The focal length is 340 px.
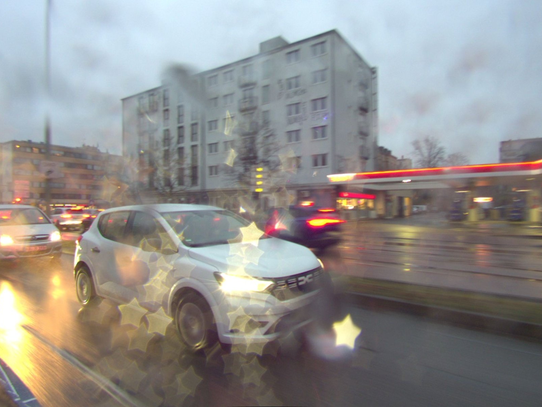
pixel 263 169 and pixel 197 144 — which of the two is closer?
pixel 263 169

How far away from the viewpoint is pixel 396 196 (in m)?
47.1

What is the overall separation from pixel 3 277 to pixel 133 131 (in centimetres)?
4683

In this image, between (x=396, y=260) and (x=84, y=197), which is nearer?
(x=396, y=260)

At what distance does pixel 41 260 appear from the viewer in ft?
31.2

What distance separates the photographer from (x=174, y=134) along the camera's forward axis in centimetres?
4651

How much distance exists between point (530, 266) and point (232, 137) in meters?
35.1

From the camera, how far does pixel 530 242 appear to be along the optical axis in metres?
16.1

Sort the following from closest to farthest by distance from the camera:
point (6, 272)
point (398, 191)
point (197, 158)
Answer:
point (6, 272), point (197, 158), point (398, 191)

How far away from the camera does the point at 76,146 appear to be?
1427 centimetres

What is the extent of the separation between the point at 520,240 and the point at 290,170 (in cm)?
2238

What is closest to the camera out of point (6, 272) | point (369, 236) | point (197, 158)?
point (6, 272)

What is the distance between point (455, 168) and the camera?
2577 cm

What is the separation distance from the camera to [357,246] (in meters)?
14.1

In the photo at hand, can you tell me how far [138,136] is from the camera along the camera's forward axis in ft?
168

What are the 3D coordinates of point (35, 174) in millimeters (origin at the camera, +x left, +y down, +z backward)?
(9498, -1132, -13623)

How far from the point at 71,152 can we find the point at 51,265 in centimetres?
684

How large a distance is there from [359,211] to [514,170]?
1644 cm

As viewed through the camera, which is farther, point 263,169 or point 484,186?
point 484,186

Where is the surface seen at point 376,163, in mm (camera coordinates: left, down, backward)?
(-13277, -4839, -42688)

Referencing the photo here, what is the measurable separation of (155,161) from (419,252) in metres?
34.9

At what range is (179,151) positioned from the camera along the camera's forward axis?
1580 inches

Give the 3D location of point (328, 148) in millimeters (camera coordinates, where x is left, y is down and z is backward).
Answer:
(-5734, -5316, -33418)
